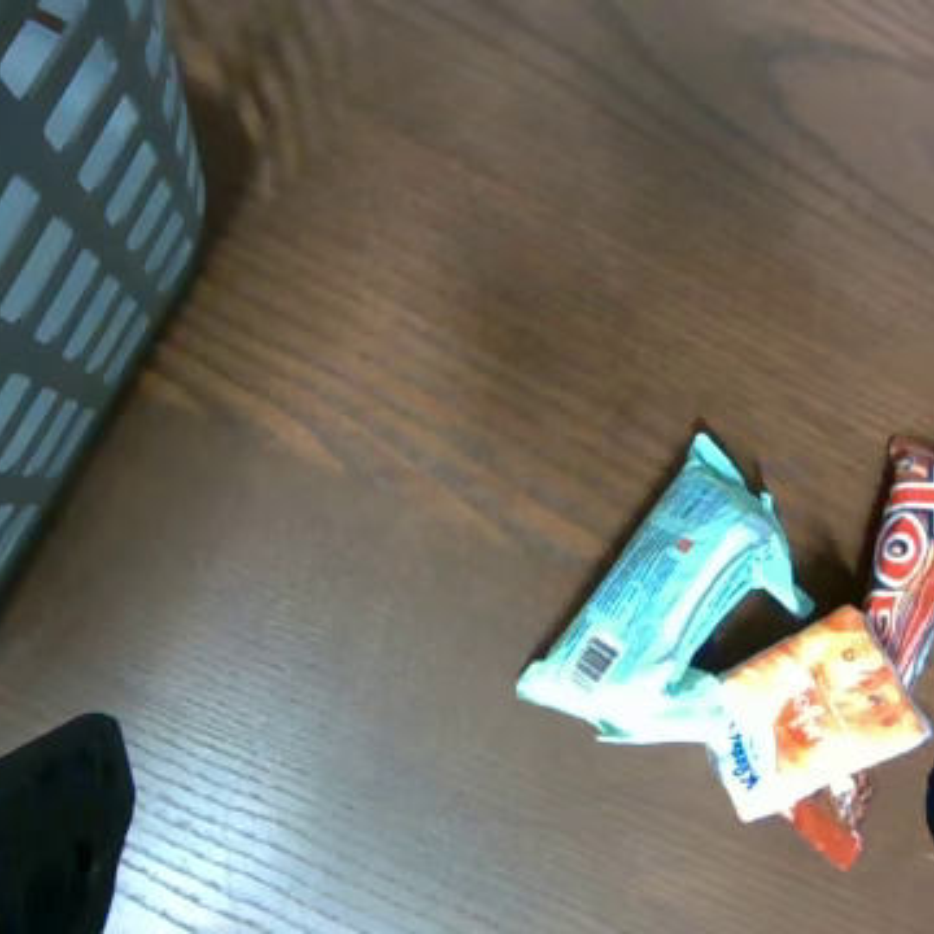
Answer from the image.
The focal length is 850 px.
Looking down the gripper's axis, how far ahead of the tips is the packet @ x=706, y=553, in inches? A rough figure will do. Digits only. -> 8
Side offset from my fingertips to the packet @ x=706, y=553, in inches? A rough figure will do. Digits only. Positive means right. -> 3
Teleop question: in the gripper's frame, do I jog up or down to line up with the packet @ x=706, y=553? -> down
